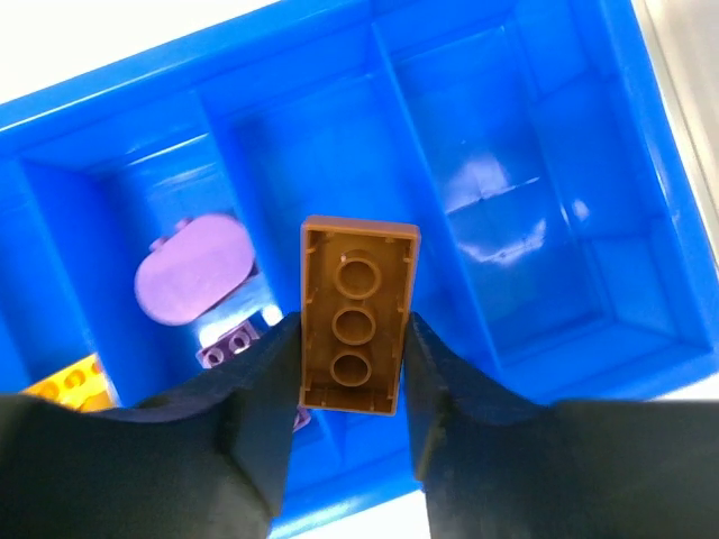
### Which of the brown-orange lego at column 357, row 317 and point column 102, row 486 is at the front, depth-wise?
Point column 102, row 486

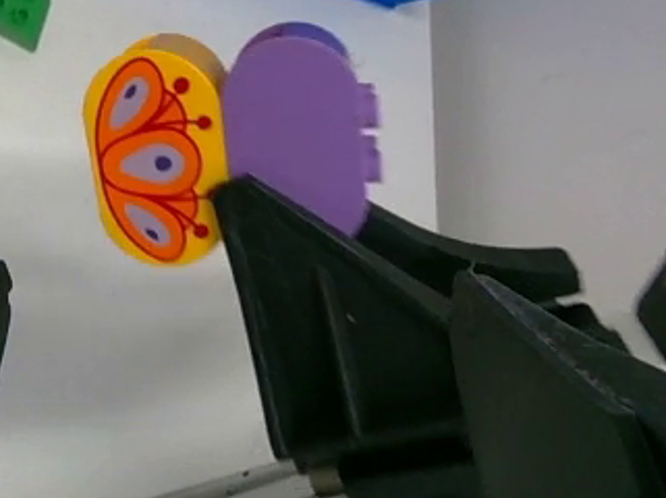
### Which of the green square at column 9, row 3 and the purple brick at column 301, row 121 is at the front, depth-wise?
The purple brick

